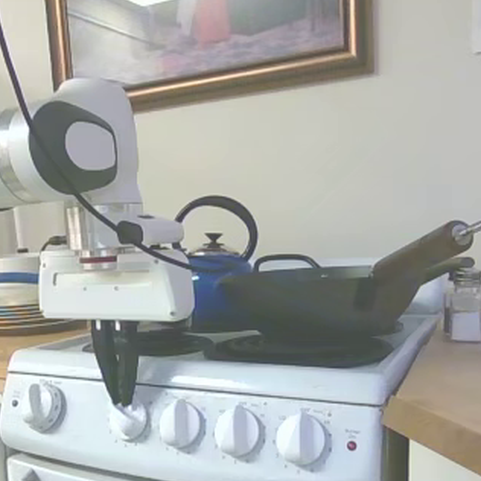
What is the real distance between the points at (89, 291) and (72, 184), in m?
0.150
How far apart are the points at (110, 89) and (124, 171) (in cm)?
8.4
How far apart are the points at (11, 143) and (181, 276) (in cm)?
20.7
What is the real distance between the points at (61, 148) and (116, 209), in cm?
10.6
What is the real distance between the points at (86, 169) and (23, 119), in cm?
6.9
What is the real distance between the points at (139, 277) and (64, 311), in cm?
11.5
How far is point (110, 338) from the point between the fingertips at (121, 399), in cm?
7.3
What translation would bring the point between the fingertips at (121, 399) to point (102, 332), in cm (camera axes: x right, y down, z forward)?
-1.9, -7.8, -1.4
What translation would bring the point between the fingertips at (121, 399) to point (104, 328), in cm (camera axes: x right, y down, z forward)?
-1.7, -8.3, -1.6
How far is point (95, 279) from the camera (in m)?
0.669
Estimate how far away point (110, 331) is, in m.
0.673
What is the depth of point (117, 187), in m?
0.631
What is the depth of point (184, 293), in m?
0.625
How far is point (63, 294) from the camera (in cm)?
69.4
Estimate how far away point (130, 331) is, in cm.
66.9
